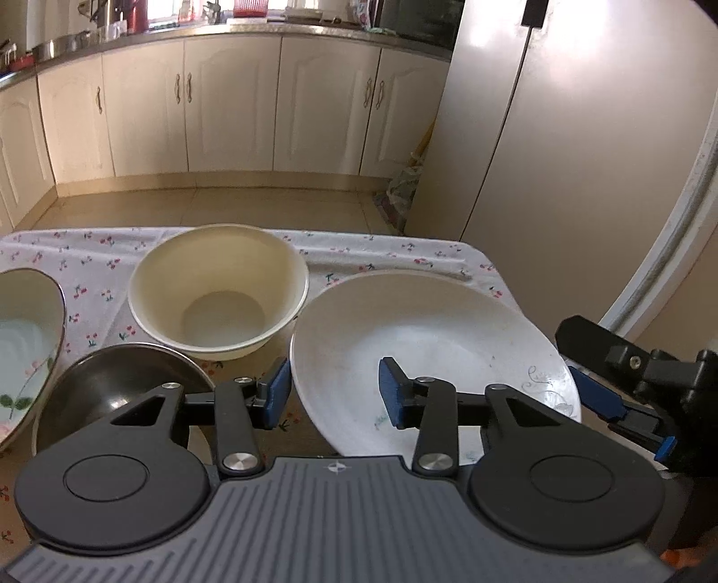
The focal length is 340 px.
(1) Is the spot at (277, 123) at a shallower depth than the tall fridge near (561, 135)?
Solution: No.
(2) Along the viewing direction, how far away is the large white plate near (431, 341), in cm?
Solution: 19 centimetres.
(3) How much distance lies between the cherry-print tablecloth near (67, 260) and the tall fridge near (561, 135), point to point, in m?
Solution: 0.65 metres.
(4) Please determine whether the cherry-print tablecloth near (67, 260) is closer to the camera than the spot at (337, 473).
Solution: No.
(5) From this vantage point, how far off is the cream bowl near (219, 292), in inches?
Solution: 9 inches.
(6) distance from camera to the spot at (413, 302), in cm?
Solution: 19 centimetres.
